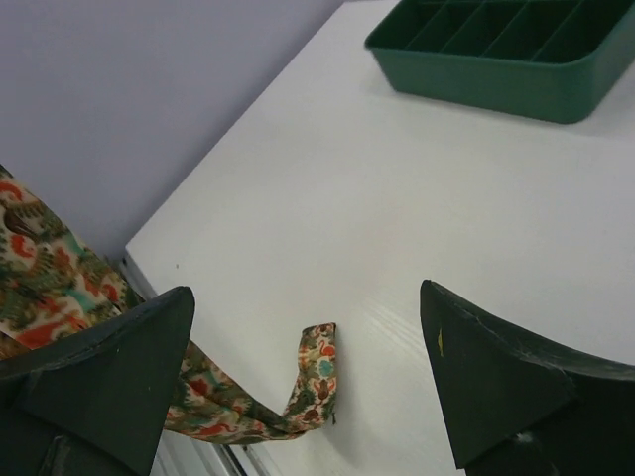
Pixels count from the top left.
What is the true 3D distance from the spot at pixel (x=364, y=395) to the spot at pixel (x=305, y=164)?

34.8 centimetres

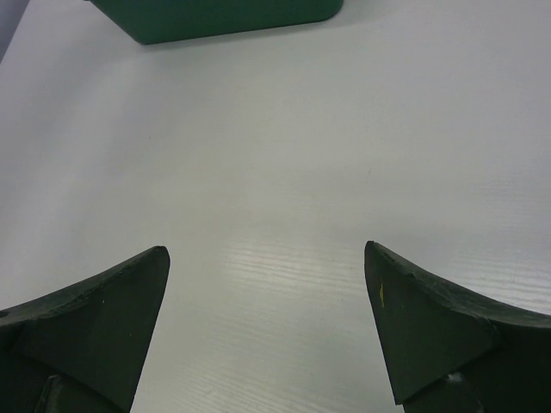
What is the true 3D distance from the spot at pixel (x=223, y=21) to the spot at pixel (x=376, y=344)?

36.2 centimetres

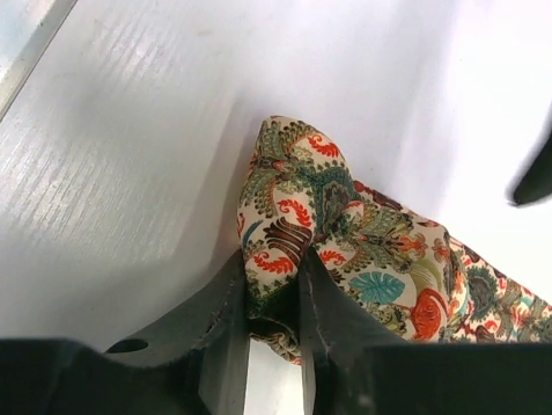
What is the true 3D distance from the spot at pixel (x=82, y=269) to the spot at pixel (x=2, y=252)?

2.0 centimetres

